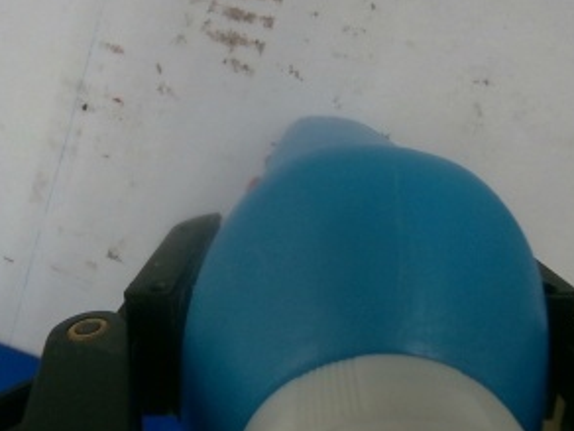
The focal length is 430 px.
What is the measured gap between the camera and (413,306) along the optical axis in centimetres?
6.3

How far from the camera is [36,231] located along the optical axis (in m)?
0.224

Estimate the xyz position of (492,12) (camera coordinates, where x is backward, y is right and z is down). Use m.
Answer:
(-0.195, 0.094, -0.093)

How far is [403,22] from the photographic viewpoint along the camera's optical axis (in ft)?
0.646

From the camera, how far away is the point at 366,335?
0.060 meters

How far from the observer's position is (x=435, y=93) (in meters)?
0.203

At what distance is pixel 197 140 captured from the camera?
0.211m

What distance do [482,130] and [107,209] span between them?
0.192m

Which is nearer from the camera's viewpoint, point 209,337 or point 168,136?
point 209,337

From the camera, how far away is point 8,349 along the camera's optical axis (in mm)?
237

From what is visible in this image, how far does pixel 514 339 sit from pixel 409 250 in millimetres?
22

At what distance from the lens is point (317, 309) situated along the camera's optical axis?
0.063m

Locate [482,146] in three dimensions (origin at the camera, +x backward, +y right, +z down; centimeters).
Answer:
(-20.8, 9.6, -3.4)

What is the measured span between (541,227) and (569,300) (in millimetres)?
158

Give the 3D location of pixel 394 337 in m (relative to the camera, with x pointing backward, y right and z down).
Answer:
(-0.060, 0.015, 0.017)

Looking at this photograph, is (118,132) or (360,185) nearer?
(360,185)

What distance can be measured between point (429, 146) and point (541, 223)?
7.1 cm

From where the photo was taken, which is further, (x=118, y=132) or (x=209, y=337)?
(x=118, y=132)

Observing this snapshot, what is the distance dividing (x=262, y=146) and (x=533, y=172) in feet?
0.442

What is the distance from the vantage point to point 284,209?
0.242 feet

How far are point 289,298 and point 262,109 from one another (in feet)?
0.511
